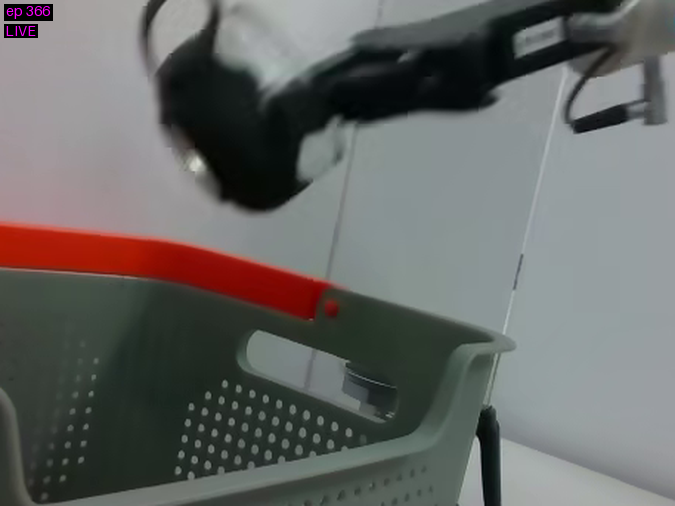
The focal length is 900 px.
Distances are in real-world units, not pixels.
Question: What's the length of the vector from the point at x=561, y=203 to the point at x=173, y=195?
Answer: 0.562 m.

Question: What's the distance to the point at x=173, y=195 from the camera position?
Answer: 0.586 m.

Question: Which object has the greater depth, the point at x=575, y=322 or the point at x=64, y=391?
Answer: The point at x=575, y=322.

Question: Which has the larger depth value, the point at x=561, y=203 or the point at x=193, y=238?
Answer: The point at x=561, y=203.

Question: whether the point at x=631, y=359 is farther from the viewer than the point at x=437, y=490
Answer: Yes.

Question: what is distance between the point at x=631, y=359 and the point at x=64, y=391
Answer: 0.656 m.

